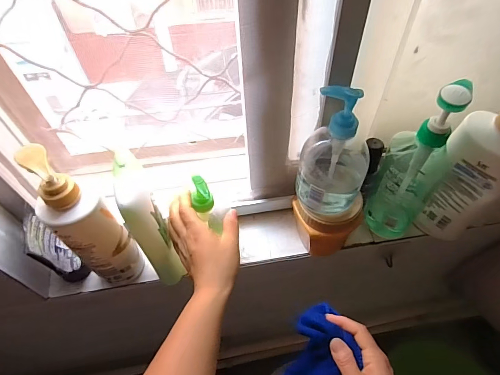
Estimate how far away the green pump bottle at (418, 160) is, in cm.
47.1
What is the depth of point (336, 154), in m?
0.369
